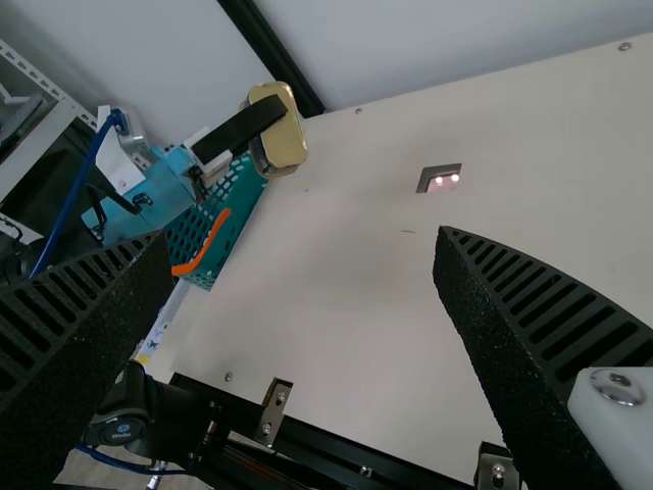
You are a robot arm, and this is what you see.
Prompt: Work out how far point (558,20) is from the camera's viewpoint.
Response: 60.4 centimeters

Prompt: Work out how far point (386,402) is from the camera's viewpoint.
Response: 45.1 centimeters

Prompt: Work out how far point (636,189) is from the camera's viewpoint.
Response: 43.1 centimeters

Prompt: Work out how far point (420,266) is from the camera's viewpoint.
Response: 52.8 centimeters

Prompt: Work out how far point (481,109) is from the camera's viewpoint.
Response: 62.6 centimeters

Prompt: Work out how far point (179,252) is from the camera's viewpoint.
Response: 94.9 centimeters

Prompt: Depth estimate for point (321,58), please.
Response: 82.3 centimeters

Prompt: From point (386,402), how far is point (636,189)?
Response: 36.0 centimeters

